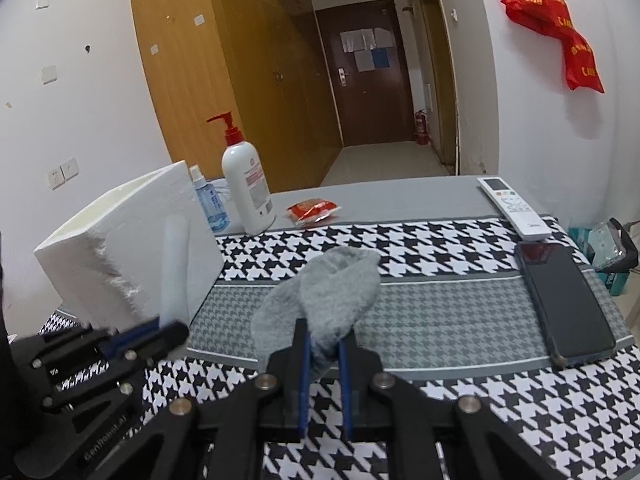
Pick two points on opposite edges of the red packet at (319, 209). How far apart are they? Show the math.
Real size: about 7.8 cm
Edges: (289, 217), (336, 205)
Apparent size = sqrt((336 - 289)^2 + (217 - 205)^2) = 49 px
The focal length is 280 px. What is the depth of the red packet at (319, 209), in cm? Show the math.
Depth = focal length * real size / apparent size = 280 * 7.8 / 49 = 44.6 cm
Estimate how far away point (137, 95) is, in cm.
118.1
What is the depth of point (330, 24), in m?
2.719
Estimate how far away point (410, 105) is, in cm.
317.4
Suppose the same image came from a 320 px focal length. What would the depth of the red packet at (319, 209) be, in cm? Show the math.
Depth = focal length * real size / apparent size = 320 * 7.8 / 49 = 50.9 cm
